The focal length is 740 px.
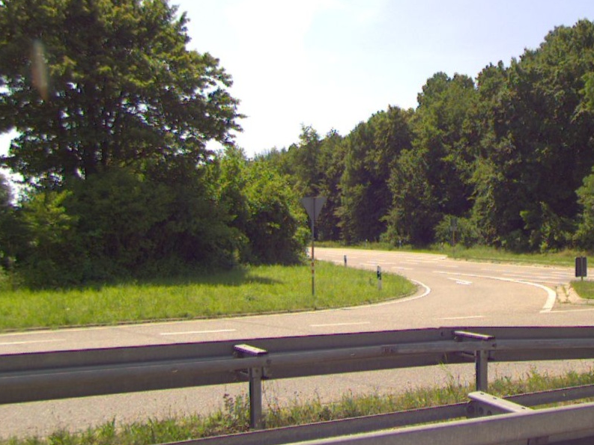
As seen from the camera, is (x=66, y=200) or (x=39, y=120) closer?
(x=66, y=200)

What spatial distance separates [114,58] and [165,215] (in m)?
5.39

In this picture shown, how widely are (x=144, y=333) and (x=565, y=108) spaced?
2271 inches

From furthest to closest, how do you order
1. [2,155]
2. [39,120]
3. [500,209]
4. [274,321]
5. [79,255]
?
[500,209] → [2,155] → [39,120] → [79,255] → [274,321]

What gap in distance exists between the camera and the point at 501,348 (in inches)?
262

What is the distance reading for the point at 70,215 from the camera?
21695 mm

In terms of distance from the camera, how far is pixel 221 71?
97.1 ft

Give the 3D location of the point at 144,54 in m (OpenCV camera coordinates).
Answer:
(-5.23, -5.64, 26.43)

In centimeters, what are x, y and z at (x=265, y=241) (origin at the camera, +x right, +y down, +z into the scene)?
(-150, 94, 3763)

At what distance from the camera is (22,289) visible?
18.6m

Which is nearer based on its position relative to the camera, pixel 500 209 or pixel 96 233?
pixel 96 233

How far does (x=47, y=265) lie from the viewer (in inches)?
852

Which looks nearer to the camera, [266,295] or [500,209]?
[266,295]

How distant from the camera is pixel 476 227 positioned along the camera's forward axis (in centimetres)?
7394

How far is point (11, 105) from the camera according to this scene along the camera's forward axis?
87.6 ft

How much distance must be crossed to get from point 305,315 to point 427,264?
28888 mm

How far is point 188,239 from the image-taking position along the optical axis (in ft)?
87.7

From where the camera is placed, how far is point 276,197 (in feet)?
121

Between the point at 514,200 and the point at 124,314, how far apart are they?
180ft

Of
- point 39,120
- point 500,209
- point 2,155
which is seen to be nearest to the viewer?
point 39,120

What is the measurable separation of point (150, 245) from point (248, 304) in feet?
25.2

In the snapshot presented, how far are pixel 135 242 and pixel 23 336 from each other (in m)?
12.3

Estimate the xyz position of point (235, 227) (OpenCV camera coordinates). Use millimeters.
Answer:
(-2433, 201, 30295)
